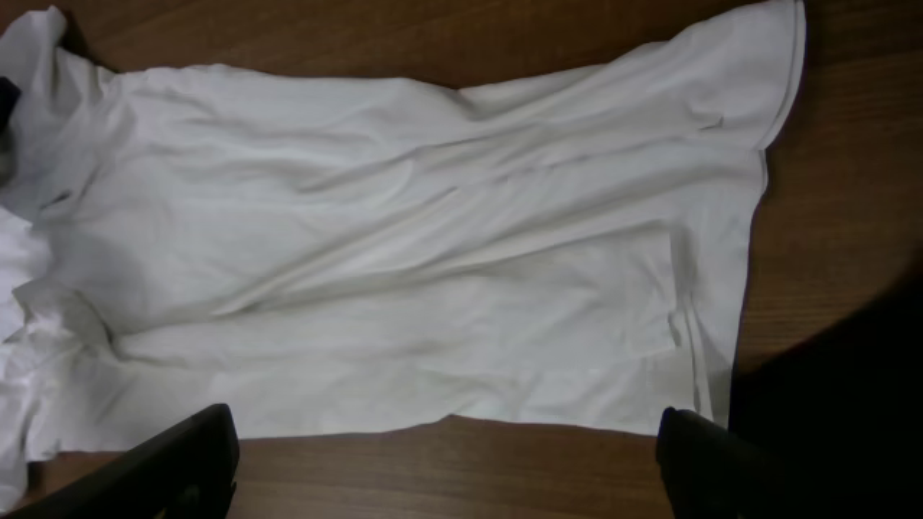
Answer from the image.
Straight-line range from the fingertips to the white cloth seen at (367, 254): 23.2 cm.
